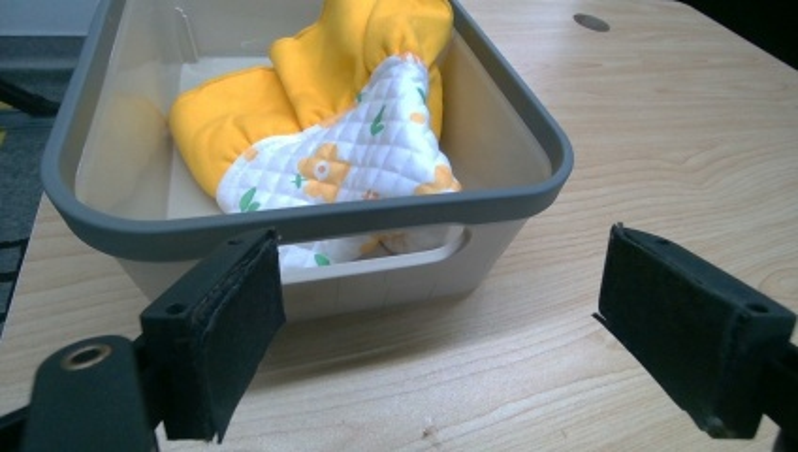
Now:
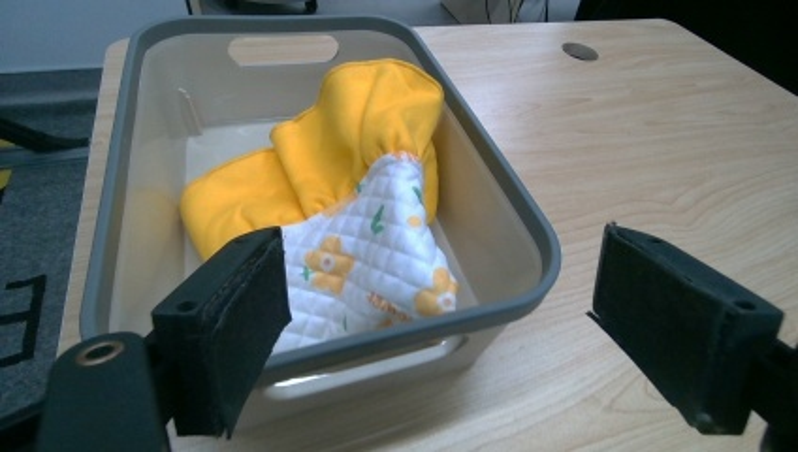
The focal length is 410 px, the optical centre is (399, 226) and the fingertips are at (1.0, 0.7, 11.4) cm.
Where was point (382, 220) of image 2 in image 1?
[383, 120]
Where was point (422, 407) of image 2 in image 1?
[415, 331]
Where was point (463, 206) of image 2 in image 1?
[468, 133]
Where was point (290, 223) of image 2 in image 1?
[285, 133]
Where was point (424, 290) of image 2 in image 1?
[424, 185]
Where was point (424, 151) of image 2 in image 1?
[430, 66]
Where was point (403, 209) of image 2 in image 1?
[406, 106]
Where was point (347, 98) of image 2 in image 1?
[352, 5]
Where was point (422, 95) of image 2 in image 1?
[431, 11]
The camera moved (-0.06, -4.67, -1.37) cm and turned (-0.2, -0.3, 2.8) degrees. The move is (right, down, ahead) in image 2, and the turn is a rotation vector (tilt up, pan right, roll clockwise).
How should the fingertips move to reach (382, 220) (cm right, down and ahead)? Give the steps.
Same point in image 1: (383, 120)
Lens distortion: small
Corrected for the turn = (383, 120) rotated by (0.2, 0.3, -2.8) degrees = (380, 119)
Shift in y = 119 - 220 = -101 px
Pixels from centre = 119 - 226 = -107 px
Depth = (focal length × move down - pixels from centre × move ahead) / shift = (410 × (-4.67) - (-107) × (-1.37)) / (-101) = (-1914.7 - 146.59) / (-101) = -2061.29 / (-101) = 20.4 cm
Right of the camera = (x - centre x) × depth / focal length = (382 - 399) × 20.4 / 410 = -0.8 cm
Down from the camera = (y - centre y) × depth / focal length = (220 - 226) × 20.4 / 410 = -0.3 cm
Offset = (right, down, depth) - fingertips = (-0.8, -0.3, 20.4) - (1.0, 0.7, 11.4) = (-1.8, -1.0, 9.0) cm
If I closed now, would that point be between the fingertips? no
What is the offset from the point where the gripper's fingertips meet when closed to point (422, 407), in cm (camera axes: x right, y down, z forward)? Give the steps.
Same point in image 1: (415, 331)
Lens distortion: small
Corrected for the turn = (415, 331) rotated by (0.2, 0.3, -2.8) degrees = (422, 329)
Shift in y = 329 - 407 = -78 px
Pixels from centre = 329 - 226 = 103 px
Depth = (focal length × move down - pixels from centre × move ahead) / shift = (410 × (-4.67) - 103 × (-1.37)) / (-78) = (-1914.7 - (-141.11)) / (-78) = -1773.59 / (-78) = 22.7 cm
Right of the camera = (x - centre x) × depth / focal length = (422 - 399) × 22.7 / 410 = 1.3 cm
Down from the camera = (y - centre y) × depth / focal length = (407 - 226) × 22.7 / 410 = 10.0 cm
Offset = (right, down, depth) - fingertips = (1.3, 10.0, 22.7) - (1.0, 0.7, 11.4) = (0.3, 9.3, 11.3) cm
If I closed now, would that point be between the fingertips? no
